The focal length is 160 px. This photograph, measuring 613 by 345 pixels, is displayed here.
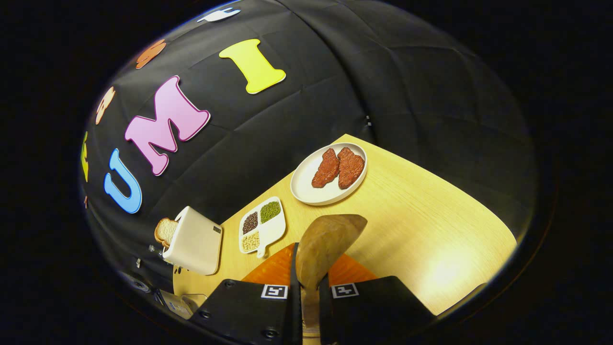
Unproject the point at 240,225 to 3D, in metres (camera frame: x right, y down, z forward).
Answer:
(-0.198, 0.166, 0.403)

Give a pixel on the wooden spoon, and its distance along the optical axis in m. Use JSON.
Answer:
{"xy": [325, 247], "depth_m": 0.086}

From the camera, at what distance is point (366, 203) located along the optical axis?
266 mm

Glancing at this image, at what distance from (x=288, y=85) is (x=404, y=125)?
1.669ft

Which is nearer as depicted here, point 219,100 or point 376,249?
point 376,249

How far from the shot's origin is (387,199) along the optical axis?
0.803 ft

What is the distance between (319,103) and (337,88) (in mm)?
123

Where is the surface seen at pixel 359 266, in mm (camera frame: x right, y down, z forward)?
(37, 73, 88)

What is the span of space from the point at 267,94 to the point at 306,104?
15.7 cm

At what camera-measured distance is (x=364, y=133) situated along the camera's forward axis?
2.281 ft

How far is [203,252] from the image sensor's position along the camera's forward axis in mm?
311

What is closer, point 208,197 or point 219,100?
point 219,100

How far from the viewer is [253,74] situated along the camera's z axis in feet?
1.358

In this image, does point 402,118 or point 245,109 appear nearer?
point 245,109

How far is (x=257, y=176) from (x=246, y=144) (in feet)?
0.473

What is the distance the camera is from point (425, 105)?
0.384m

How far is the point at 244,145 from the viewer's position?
0.509m

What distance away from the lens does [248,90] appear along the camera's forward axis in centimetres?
43.5
